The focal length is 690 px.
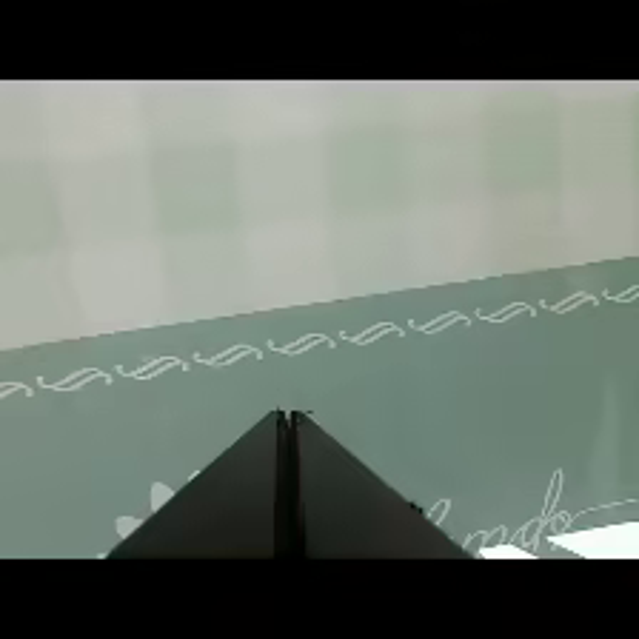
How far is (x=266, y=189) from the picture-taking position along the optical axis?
30.9cm

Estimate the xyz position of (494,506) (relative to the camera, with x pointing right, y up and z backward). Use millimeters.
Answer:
(103, -92, -358)

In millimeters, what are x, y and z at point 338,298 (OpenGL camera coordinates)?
(19, 15, -324)

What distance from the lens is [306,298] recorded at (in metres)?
0.321

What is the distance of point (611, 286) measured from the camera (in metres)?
0.350

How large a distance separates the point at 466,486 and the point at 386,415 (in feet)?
0.195

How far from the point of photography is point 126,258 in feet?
0.996

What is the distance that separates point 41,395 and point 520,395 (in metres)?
0.233

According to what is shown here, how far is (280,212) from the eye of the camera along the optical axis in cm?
31.2

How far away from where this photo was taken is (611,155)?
13.27 inches

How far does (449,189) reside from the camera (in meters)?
0.325

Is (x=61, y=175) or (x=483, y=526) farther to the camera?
(x=483, y=526)

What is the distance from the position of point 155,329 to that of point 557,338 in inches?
7.90

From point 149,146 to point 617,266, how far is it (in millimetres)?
237

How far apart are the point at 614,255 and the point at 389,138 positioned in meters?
0.133

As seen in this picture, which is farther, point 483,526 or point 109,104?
point 483,526

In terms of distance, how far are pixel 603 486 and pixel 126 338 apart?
26.1 cm

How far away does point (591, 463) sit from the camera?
0.364 metres

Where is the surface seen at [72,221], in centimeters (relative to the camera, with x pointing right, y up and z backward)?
(-9.7, 4.7, -29.7)

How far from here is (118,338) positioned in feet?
1.013
